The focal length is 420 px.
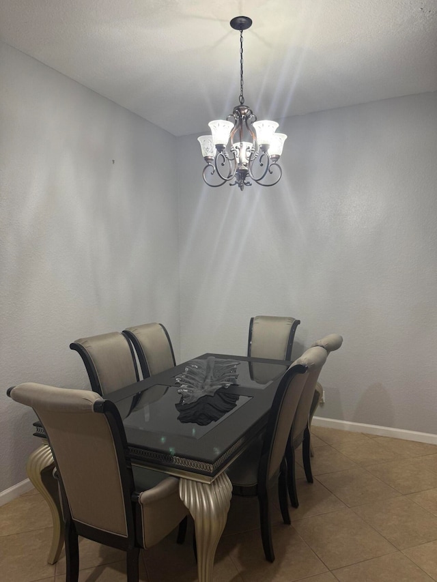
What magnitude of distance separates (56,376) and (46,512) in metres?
0.86

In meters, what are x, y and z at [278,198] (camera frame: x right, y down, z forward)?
(0.55, -0.84, 3.79)

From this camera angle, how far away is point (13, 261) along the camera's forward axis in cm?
258

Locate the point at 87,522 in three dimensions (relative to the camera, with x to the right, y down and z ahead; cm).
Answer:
(-51, 90, 161)

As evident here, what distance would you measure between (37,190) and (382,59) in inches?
95.6

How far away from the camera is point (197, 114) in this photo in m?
3.67

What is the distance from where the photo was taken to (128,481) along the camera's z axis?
1491mm

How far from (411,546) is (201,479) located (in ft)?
4.21

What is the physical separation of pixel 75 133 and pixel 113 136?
1.41ft

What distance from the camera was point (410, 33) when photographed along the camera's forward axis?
2428 millimetres

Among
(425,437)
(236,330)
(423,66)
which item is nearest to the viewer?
(423,66)

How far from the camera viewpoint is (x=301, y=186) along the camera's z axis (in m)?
3.71

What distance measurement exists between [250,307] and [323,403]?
1.08 metres

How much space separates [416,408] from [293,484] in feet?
5.04

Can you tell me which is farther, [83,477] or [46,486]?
[46,486]

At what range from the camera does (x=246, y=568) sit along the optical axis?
1.93m

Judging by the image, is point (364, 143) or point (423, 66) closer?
point (423, 66)

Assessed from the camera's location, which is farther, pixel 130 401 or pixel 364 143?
pixel 364 143

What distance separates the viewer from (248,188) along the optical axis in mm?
3910

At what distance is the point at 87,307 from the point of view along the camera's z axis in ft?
10.3

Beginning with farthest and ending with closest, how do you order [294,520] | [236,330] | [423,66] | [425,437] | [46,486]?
1. [236,330]
2. [425,437]
3. [423,66]
4. [294,520]
5. [46,486]

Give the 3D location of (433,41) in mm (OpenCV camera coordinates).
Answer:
(1301, -1514, 2516)

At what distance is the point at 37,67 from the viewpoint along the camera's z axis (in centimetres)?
273
